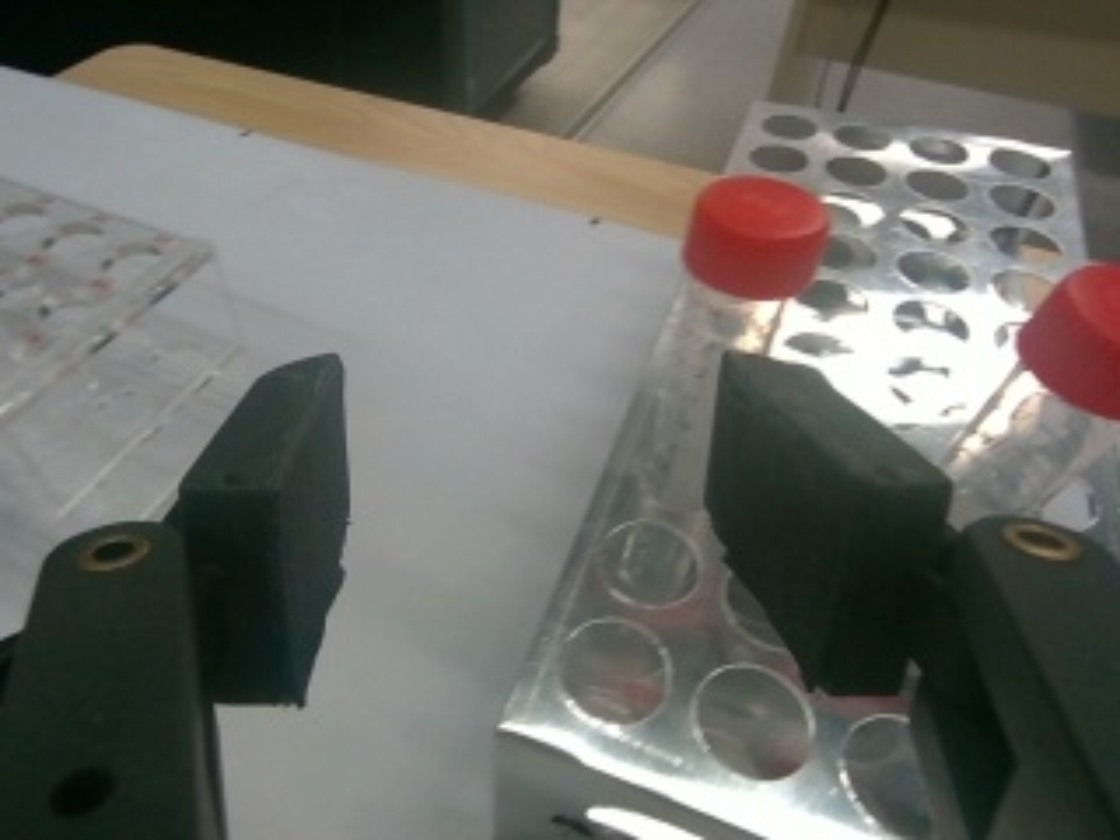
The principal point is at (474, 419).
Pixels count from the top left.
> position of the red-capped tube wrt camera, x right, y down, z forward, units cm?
[4.2, -2.6, 11.4]
